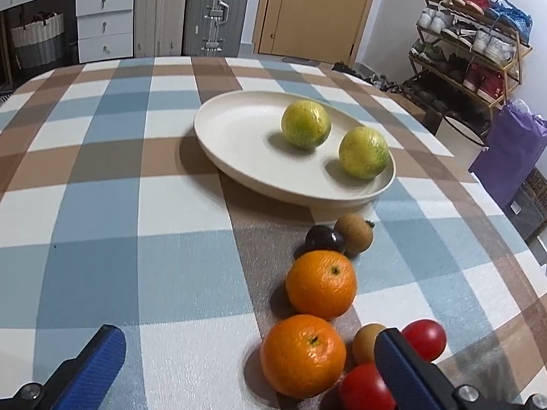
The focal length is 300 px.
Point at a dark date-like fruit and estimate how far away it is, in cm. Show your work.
Pixel: (321, 238)
Opposite edges: (306, 236), (344, 239)
Size in the image = sqrt((344 - 306)^2 + (239 - 236)^2) = 38 px
Real size ≈ 3.0 cm
Depth = focal length * real size / size in the image = 300 * 3.0 / 38 = 23.7 cm
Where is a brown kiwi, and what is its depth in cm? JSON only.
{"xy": [356, 229], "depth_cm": 23.1}
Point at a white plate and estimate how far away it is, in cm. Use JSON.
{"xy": [237, 126], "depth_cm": 34.9}
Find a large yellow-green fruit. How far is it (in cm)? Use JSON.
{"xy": [305, 119], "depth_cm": 30.8}
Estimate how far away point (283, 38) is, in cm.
219.5
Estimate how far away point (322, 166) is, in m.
0.322
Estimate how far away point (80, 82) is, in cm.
41.8
